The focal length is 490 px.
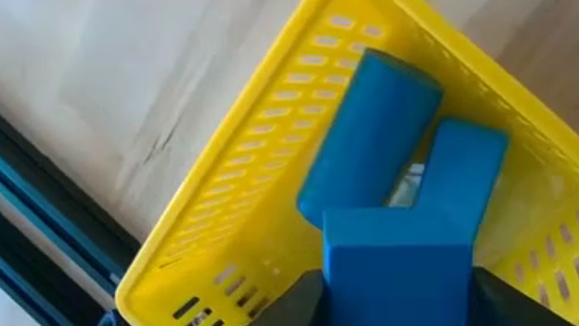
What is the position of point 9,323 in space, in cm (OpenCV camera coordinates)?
(-17.6, 10.2, 32.3)

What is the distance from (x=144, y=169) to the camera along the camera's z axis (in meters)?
0.24

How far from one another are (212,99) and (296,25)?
0.09 m

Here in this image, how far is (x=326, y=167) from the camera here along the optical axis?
0.560 ft

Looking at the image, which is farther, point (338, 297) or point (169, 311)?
point (169, 311)

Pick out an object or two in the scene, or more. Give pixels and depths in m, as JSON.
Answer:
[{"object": "yellow bin", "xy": [225, 244], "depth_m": 0.226}, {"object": "blue block", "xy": [394, 305], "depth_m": 0.091}]

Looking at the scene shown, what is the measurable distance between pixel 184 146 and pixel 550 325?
18.6cm

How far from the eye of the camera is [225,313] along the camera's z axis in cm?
21.2

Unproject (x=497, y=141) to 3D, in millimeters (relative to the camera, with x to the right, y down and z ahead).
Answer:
(69, -7, 156)

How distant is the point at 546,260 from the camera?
0.15 metres

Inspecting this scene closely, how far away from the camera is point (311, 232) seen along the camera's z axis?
211 mm

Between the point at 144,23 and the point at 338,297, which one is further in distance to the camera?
the point at 144,23

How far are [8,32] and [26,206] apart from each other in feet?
0.28

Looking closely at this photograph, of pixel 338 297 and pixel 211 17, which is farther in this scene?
pixel 211 17

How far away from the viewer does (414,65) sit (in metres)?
0.17

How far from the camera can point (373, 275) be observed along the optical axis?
0.09 metres

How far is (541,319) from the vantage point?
73 millimetres

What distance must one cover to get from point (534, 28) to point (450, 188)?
0.06 m
